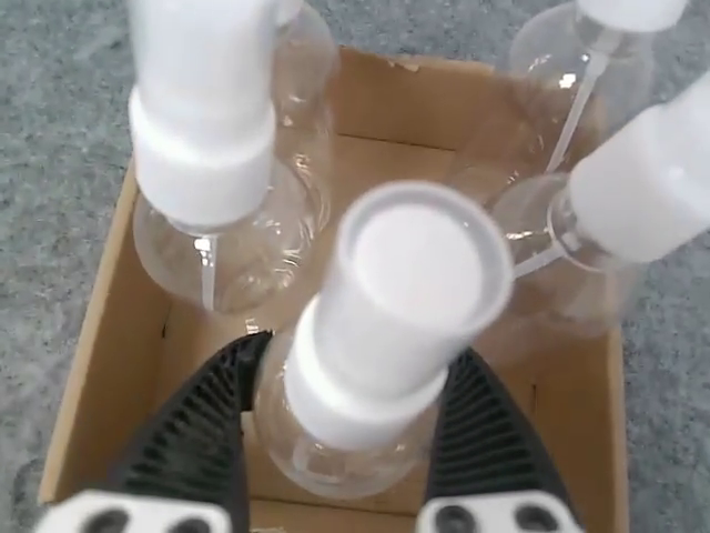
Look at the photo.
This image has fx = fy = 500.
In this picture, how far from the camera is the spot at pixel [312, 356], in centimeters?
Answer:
8.7
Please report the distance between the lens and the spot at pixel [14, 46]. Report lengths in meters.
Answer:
0.232
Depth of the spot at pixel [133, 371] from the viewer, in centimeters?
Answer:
16.3
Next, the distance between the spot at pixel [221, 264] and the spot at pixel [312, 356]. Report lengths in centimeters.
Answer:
3.3
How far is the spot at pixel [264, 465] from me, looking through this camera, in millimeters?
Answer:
177
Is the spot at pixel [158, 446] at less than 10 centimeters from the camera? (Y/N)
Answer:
Y
